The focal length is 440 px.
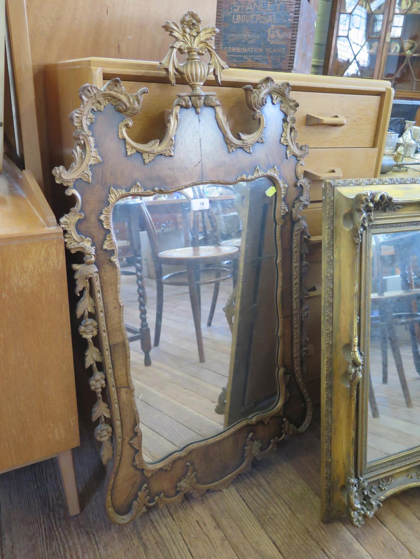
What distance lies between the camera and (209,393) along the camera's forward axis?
1.23 metres

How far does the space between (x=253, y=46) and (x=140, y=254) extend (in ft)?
2.40

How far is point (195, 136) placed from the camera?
3.44ft

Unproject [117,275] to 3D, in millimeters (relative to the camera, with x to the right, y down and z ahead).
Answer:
(-215, -9, 1017)

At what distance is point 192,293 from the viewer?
116 centimetres

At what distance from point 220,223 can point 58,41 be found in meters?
0.68

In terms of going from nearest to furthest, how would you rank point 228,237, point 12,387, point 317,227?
point 12,387 < point 228,237 < point 317,227

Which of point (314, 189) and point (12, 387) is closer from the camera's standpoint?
point (12, 387)

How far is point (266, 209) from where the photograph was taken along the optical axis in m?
1.23

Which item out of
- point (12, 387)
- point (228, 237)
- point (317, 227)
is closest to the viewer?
point (12, 387)

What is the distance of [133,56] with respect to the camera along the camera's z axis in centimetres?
132

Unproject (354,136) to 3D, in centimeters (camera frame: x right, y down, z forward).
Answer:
(47, -46, 142)

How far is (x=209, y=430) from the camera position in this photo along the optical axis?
124 cm

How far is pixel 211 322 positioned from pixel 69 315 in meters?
0.39

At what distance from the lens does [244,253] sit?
122 centimetres

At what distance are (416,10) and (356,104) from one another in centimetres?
234

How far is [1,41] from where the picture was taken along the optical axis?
3.42 feet

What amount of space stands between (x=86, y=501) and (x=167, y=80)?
115 centimetres

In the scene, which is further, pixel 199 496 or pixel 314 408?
pixel 314 408

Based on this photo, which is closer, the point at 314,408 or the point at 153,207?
the point at 153,207

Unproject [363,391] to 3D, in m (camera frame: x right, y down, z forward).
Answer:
(0.40, 0.29, 1.13)

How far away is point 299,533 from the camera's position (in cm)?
116

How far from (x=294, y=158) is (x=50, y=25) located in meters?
0.75
